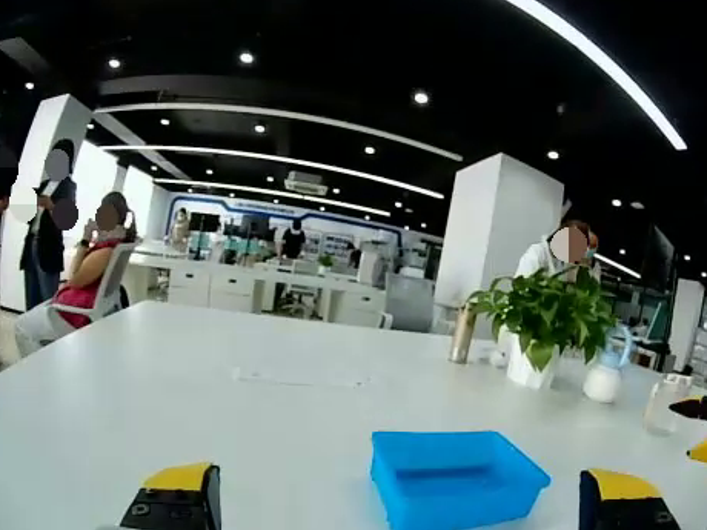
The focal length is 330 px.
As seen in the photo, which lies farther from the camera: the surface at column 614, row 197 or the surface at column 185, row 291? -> The surface at column 614, row 197, by depth.
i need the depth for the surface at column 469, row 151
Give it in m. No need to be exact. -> About 3.6 m from the camera.
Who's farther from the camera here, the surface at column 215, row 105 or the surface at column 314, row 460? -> The surface at column 215, row 105 is farther.
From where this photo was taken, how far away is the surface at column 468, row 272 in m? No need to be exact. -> Around 3.3 m.
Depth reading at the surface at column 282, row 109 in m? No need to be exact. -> Its depth is about 3.5 m.
